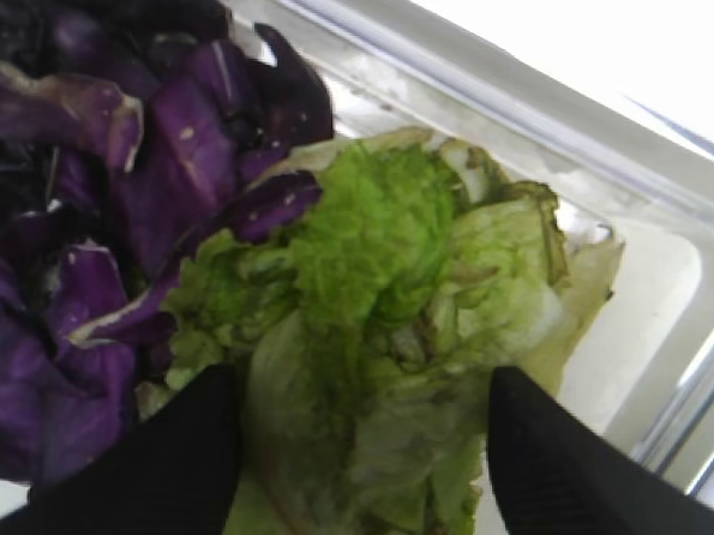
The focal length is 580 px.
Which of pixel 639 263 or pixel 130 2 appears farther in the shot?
pixel 639 263

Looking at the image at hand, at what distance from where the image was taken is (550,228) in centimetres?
12.6

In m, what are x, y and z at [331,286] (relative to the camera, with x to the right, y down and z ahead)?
(-0.005, 0.003, 0.110)

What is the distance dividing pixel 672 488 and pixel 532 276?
0.056 meters

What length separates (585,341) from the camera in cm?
14.8

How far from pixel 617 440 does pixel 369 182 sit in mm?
98

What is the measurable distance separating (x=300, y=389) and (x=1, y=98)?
0.271 ft

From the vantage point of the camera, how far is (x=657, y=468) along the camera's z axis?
0.153 meters

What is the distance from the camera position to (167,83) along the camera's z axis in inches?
4.81

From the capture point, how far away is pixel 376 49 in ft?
0.424

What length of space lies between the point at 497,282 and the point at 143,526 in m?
0.081

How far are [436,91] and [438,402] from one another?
0.068m

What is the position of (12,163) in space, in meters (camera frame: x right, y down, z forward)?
(-0.072, -0.022, 0.123)

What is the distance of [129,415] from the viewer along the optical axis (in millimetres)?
144

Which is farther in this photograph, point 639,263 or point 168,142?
point 639,263

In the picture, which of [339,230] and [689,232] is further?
[689,232]

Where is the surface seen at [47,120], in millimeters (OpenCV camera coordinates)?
(-64, -30, 122)

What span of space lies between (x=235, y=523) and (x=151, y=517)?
0.049 metres

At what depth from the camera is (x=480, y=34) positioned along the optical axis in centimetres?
11.6

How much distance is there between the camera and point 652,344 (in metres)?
0.147

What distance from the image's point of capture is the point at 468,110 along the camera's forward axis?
0.427 ft
